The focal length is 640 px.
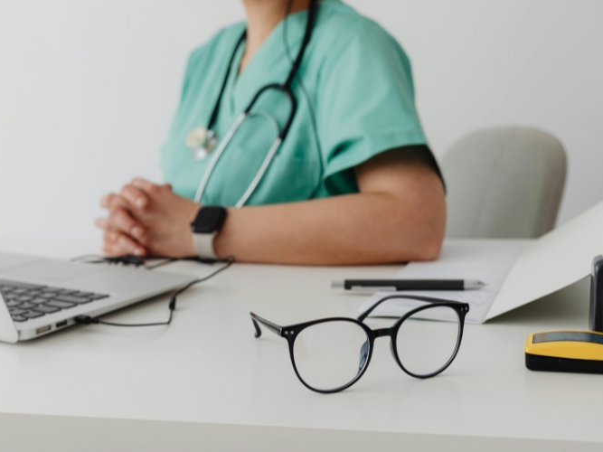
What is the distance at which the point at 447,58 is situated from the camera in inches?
90.3

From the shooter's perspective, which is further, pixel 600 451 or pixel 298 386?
pixel 298 386

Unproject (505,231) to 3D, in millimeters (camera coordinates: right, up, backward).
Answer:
(402, -12, -1271)

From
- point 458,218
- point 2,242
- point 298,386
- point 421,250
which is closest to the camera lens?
point 298,386

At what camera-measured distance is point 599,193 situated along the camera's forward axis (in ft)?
7.37

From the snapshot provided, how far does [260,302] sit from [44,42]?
2.49 m

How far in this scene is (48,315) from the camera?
478 mm

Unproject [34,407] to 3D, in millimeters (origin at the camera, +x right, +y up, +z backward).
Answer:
(-141, -96, -336)

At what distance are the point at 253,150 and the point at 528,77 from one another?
1.59 metres

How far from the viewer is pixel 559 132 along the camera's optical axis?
2228 mm

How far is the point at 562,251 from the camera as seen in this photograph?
560mm

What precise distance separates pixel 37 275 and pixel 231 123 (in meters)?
0.46

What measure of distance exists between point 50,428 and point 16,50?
2752mm

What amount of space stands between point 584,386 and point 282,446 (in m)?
0.17

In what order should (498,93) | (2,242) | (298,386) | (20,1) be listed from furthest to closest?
(20,1), (498,93), (2,242), (298,386)

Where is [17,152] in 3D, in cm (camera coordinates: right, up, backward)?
(-124, 32, -277)

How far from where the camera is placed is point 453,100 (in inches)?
90.8

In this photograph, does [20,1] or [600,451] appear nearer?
[600,451]

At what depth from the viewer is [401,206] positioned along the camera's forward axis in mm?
768

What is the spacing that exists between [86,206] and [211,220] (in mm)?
2100

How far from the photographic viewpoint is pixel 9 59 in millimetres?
2714

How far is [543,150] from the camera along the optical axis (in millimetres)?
1264
